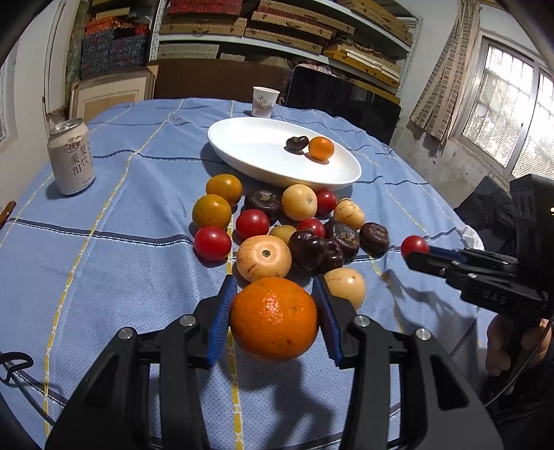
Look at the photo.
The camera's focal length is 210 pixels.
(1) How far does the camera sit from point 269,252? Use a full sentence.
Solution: Relative to the camera, point 269,252 sits at a depth of 16.3 cm.
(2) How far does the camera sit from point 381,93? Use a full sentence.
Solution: Relative to the camera, point 381,93 sits at a depth of 128.4 cm.
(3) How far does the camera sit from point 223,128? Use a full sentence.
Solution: Relative to the camera, point 223,128 sits at a depth of 33.1 cm.
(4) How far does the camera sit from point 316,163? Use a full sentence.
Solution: Relative to the camera, point 316,163 sits at a depth of 35.6 cm.
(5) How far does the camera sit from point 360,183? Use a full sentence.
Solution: Relative to the camera, point 360,183 sits at a depth of 36.3 cm.
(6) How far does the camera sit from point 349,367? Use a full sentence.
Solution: Relative to the camera, point 349,367 sits at a depth of 6.1 cm.
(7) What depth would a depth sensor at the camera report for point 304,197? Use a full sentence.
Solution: The estimated depth of point 304,197 from the camera is 22.4 cm.
